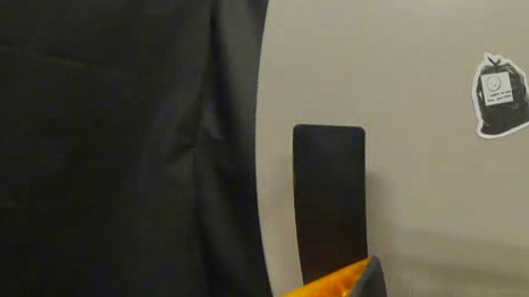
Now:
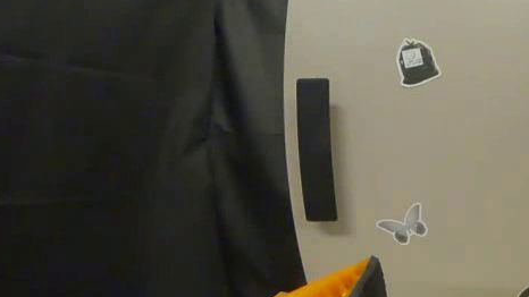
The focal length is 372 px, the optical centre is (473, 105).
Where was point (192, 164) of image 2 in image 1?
[175, 173]
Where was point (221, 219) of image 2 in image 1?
[205, 234]
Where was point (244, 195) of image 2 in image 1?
[231, 210]
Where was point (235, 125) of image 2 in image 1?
[225, 132]
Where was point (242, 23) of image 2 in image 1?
[241, 19]
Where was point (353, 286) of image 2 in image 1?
on the gripper
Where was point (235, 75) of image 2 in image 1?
[229, 77]
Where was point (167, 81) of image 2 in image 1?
[154, 78]
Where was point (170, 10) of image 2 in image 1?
[164, 0]
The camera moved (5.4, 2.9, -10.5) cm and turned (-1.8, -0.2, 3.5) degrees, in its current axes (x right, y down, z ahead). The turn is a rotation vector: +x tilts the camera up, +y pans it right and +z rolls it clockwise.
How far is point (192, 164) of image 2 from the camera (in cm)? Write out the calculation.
Same point in image 1: (175, 173)
Lens distortion: too large to triangulate
Depth by eye ≈ 83.9 cm
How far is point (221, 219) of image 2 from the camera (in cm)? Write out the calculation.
Same point in image 1: (205, 234)
Lens distortion: too large to triangulate
Depth by eye ≈ 87.0 cm
